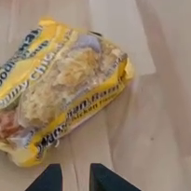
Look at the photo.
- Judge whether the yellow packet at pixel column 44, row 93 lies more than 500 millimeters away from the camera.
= No
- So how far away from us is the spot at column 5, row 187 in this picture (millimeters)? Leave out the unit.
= 215
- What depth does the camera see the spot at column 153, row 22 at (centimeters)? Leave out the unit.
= 29.8
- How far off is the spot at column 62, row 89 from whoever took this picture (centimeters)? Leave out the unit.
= 21.2
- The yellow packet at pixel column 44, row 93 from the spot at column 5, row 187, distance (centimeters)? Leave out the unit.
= 7.7
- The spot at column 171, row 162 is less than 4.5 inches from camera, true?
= No
